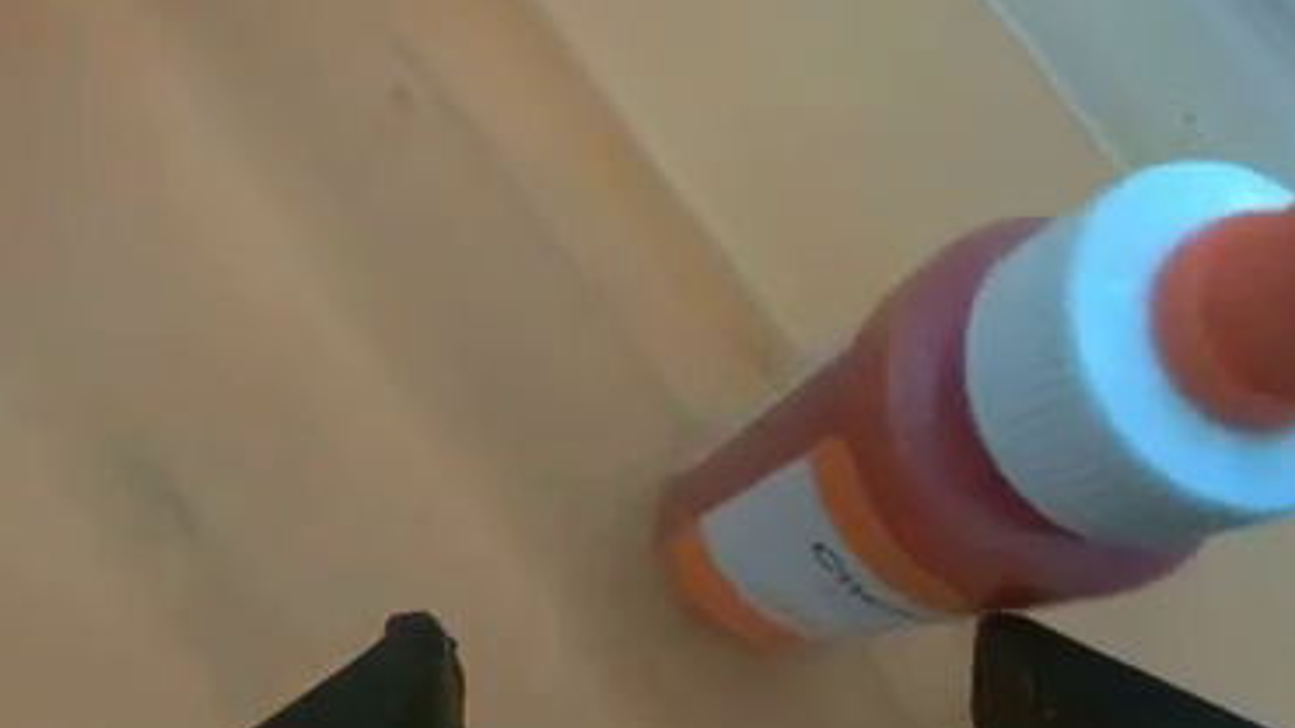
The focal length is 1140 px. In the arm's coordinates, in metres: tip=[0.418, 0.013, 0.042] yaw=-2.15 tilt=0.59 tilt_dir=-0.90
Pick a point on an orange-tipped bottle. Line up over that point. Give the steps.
Orange-tipped bottle: pixel (1104, 397)
Where the gripper would land: (606, 667)
Error right in the picture ~ 0.017 m
Error up in the picture ~ 0.017 m
Picture right, in the arm's axes = (cos(yaw), sin(yaw)) = (cos(-2.15), sin(-2.15)) = (-0.547, -0.837)
Picture up, in the arm's axes = (-sin(yaw), cos(yaw)) = (0.837, -0.547)
Move = error right * picture right + error up * picture up = 0.017 * (-0.547, -0.837) + 0.017 * (0.837, -0.547) = (0.005, -0.024) m
New position = tip + move = (0.418, 0.013) + (0.005, -0.024) = (0.423, -0.011) m
Length of the move = sqrt(0.005**2 + (-0.024)**2) = 0.025 m
Already lined up (within 0.02 m)? 0.025 >= 0.02, so no
